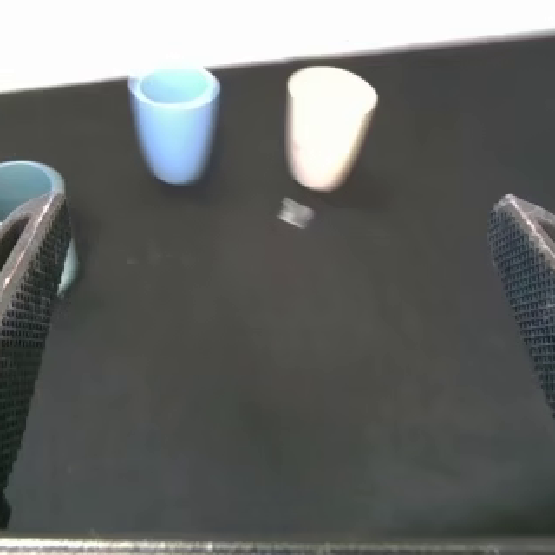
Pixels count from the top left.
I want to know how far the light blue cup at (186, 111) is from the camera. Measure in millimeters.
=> 499
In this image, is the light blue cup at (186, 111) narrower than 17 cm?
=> Yes
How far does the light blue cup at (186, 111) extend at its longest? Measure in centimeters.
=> 11.2
